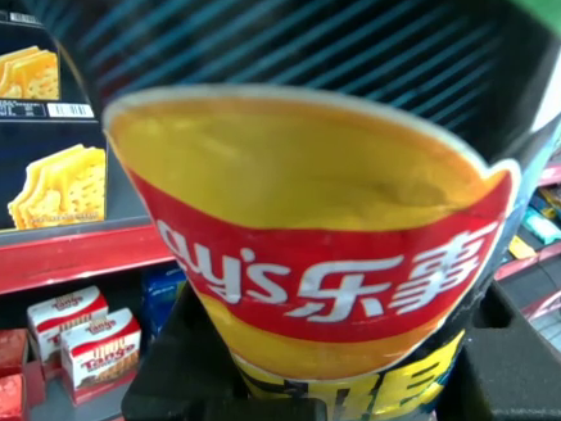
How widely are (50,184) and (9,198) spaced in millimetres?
32

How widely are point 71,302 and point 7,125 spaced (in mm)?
480

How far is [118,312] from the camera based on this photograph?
736 millimetres

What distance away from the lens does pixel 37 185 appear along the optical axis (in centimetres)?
35.9

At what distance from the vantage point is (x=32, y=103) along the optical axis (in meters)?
0.33

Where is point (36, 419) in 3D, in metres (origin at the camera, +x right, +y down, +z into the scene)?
(-0.404, 0.347, 0.705)

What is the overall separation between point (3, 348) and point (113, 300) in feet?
0.63

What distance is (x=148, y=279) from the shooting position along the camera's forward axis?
2.615 ft

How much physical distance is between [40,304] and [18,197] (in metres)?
0.42

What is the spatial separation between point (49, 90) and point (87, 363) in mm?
436

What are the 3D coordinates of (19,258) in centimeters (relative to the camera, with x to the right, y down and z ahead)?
(-23.1, 4.3, 38.0)

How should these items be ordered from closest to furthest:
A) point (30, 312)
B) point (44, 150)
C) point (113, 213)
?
point (44, 150), point (113, 213), point (30, 312)

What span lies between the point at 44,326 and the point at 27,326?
0.07 m

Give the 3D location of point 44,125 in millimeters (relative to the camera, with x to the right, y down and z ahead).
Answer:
(-181, -65, 329)

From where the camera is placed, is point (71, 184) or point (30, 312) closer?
point (71, 184)

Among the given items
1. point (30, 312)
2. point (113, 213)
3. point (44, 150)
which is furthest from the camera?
point (30, 312)

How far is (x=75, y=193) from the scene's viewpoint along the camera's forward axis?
0.38m

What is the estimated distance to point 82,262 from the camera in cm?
41.2

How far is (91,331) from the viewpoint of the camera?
0.70 meters

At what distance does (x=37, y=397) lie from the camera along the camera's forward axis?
0.70 m

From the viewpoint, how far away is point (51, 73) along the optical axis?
0.49 m

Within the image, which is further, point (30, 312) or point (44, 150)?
point (30, 312)
